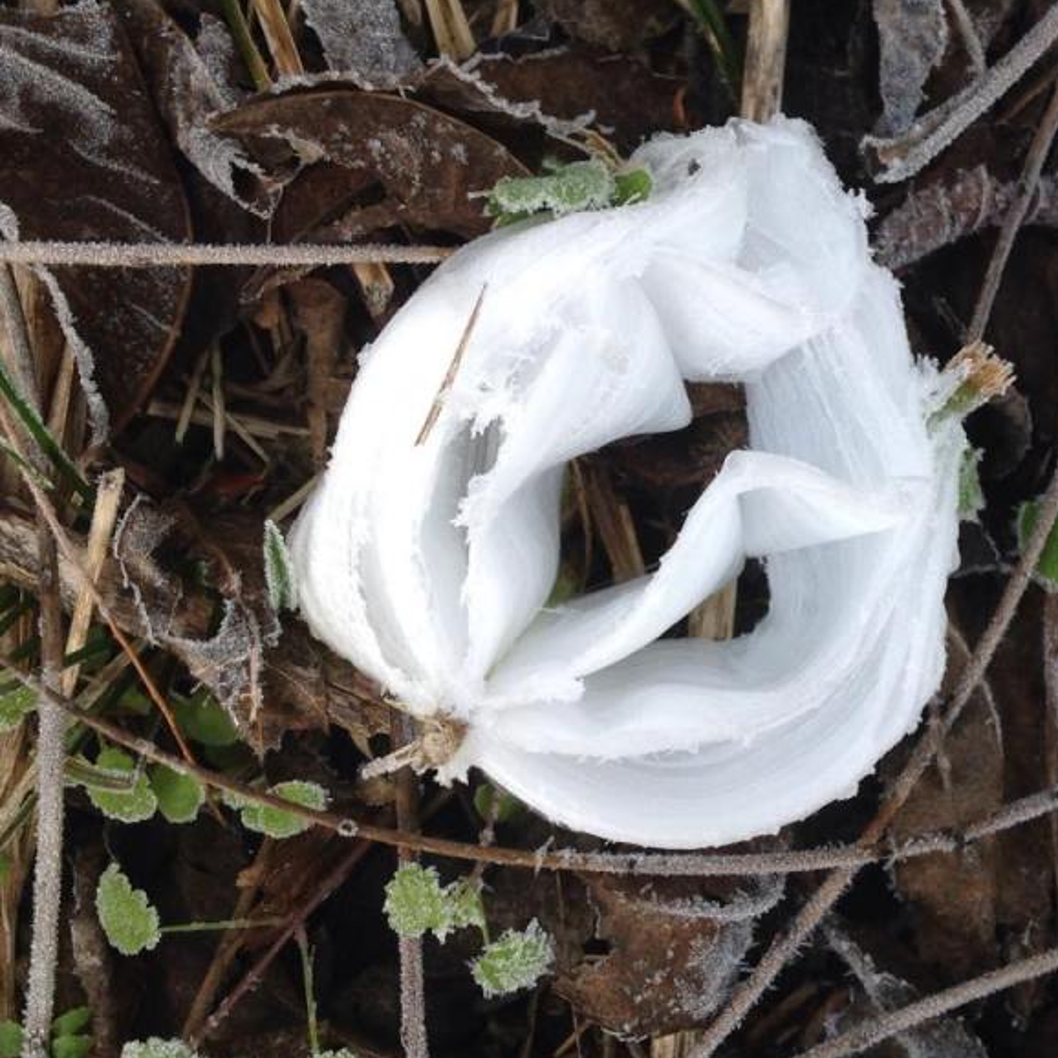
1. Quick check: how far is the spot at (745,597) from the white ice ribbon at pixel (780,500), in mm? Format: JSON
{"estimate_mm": 35}
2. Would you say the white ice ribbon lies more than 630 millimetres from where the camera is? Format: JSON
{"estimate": false}
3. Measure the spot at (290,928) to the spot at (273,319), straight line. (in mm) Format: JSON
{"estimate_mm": 84}
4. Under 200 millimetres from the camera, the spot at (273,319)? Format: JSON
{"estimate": false}
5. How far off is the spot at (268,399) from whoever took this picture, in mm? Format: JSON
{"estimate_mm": 302}
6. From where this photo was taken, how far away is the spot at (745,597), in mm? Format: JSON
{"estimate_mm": 303}
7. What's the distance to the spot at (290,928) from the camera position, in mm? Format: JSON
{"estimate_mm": 306}
